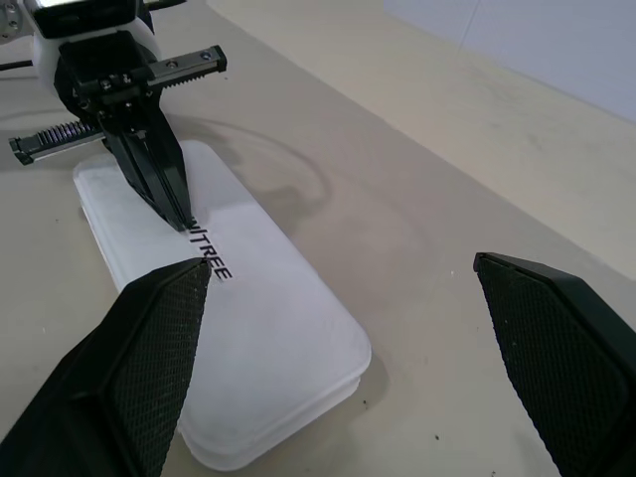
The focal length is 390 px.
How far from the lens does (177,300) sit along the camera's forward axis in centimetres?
8.1

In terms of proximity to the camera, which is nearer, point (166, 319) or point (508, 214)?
point (166, 319)

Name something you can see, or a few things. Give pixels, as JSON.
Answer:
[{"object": "case", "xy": [279, 348]}]

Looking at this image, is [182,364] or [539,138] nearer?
[182,364]

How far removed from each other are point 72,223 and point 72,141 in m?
0.048

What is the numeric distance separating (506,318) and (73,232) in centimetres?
23.4

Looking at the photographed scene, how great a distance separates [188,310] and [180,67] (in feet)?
0.551

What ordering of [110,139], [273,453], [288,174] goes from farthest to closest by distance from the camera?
1. [288,174]
2. [110,139]
3. [273,453]

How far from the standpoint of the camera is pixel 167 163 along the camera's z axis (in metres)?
0.209

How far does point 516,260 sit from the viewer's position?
88 mm

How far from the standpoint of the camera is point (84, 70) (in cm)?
19.2

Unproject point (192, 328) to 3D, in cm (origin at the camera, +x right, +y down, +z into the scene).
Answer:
(-2.7, 2.1, 8.8)

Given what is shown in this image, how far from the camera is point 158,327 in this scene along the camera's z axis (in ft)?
0.232

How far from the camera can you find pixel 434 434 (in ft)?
0.587

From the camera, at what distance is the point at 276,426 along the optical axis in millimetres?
160

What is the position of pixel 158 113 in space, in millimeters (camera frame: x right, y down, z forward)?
(-87, -70, 219)

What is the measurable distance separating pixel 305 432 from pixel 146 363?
0.125 m

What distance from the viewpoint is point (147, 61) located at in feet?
0.689
